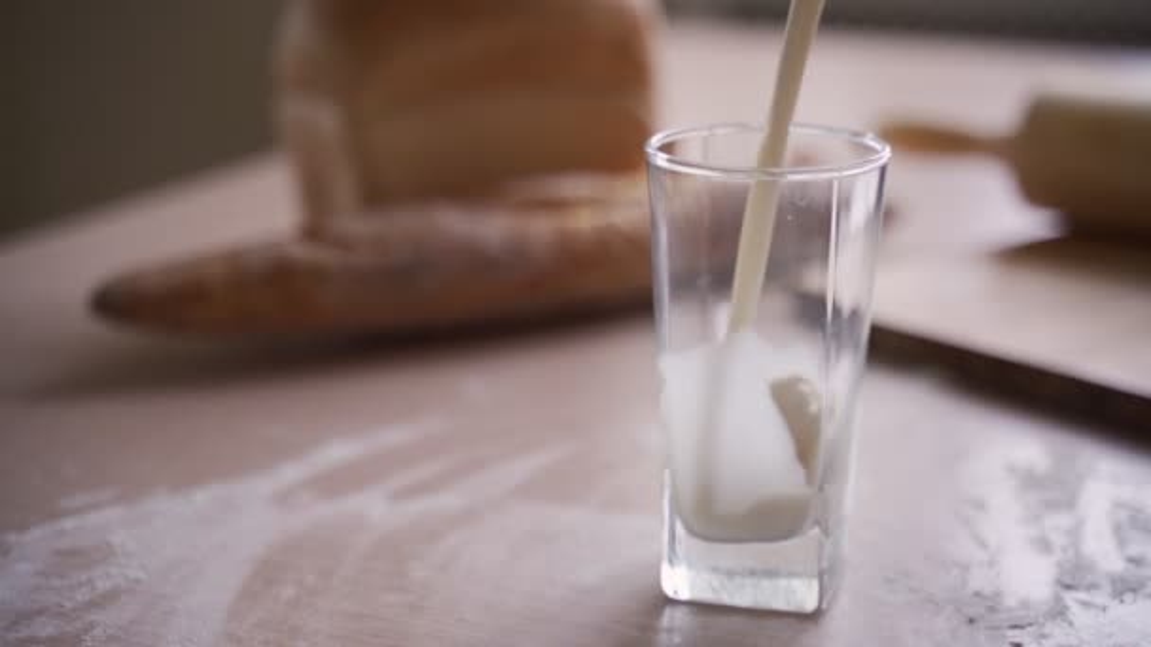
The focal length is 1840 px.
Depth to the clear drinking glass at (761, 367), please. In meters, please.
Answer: 0.525 m
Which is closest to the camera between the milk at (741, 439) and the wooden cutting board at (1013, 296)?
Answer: the milk
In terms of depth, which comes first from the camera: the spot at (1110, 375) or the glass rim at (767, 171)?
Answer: the glass rim at (767, 171)
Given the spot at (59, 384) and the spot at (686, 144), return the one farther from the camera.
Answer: the spot at (59, 384)
